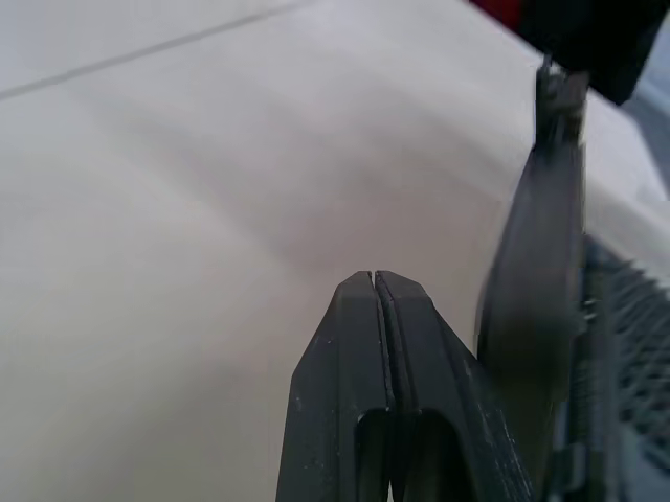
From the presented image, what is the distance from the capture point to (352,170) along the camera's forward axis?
194mm

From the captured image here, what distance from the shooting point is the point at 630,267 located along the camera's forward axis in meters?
0.206

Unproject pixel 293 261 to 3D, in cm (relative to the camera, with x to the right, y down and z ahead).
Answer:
(-1.5, 0.3, 14.7)

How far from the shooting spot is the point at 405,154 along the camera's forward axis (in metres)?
0.221

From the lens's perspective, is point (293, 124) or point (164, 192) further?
point (293, 124)

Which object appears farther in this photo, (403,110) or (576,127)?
(403,110)

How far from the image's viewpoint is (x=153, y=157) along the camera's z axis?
150 mm

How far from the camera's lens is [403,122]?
243mm

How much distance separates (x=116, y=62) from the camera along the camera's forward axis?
17.4 centimetres

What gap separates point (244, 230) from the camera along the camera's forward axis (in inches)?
5.79

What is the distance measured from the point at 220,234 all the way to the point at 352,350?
0.090 m

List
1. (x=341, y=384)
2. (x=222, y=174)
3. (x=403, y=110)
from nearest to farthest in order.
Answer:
(x=341, y=384) → (x=222, y=174) → (x=403, y=110)

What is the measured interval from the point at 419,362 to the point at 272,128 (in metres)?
0.153

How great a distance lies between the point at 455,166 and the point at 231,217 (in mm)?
142

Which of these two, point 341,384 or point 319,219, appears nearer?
point 341,384

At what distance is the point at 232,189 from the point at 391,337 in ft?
0.355

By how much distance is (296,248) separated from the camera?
0.498 ft

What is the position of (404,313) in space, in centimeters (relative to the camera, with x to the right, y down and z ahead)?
(1.2, 1.0, 7.1)

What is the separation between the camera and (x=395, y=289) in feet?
0.255

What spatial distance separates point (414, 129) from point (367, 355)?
0.668 feet

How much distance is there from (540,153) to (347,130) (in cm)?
11.3

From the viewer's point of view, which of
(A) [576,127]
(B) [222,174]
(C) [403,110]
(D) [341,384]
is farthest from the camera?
(C) [403,110]

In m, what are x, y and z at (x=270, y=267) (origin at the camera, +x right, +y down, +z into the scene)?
(-0.022, 0.005, 0.142)
